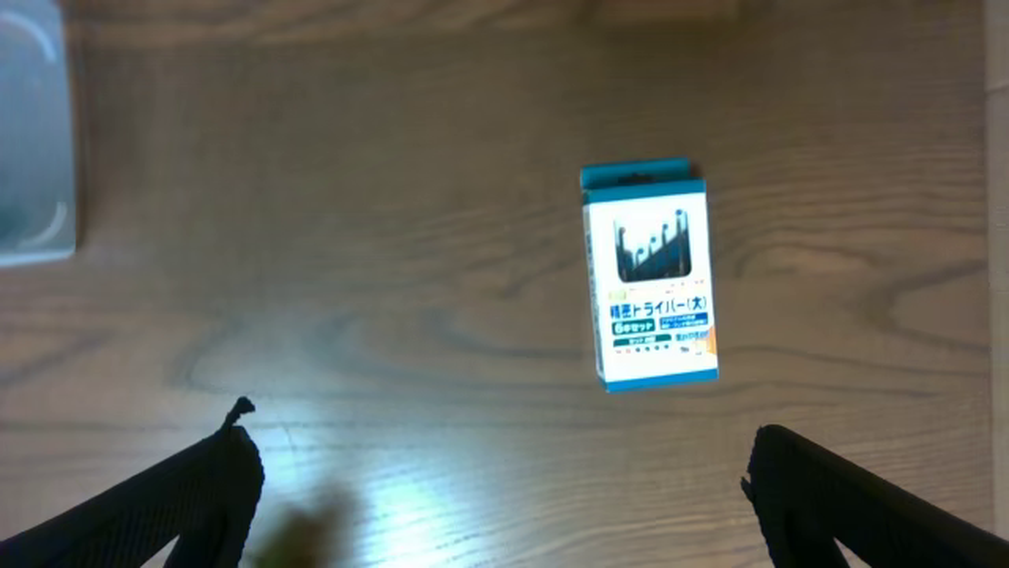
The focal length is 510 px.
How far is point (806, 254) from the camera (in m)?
0.357
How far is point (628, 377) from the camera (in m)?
0.334
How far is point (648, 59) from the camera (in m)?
0.342
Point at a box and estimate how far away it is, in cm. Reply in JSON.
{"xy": [642, 196], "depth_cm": 32.7}
